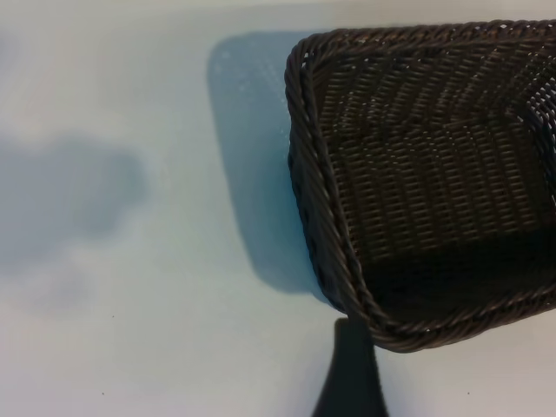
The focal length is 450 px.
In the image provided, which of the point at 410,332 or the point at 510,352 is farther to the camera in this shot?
the point at 510,352

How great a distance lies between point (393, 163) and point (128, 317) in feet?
0.831

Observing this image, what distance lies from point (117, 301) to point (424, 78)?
0.964ft

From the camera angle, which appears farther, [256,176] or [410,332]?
[256,176]

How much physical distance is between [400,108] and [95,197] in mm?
260

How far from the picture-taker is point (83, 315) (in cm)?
32.0

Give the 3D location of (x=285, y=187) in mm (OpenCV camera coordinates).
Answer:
(1, -9, 387)

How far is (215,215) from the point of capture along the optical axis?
14.31 inches

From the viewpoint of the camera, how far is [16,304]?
308mm

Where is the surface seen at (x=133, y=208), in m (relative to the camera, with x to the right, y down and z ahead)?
(-0.115, 0.009, 0.344)

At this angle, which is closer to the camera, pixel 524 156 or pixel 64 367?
pixel 64 367

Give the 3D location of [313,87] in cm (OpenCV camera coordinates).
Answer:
(2.1, -8.0, 32.7)

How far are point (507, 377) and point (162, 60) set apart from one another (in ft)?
1.324

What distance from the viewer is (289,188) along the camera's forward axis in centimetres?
38.8

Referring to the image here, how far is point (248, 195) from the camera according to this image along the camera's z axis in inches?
14.77

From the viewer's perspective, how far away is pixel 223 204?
1.205 feet

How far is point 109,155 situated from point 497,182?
0.343m

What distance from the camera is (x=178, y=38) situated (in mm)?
381

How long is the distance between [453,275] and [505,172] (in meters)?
0.121

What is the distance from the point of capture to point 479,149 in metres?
0.429

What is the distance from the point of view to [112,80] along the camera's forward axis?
0.356 meters
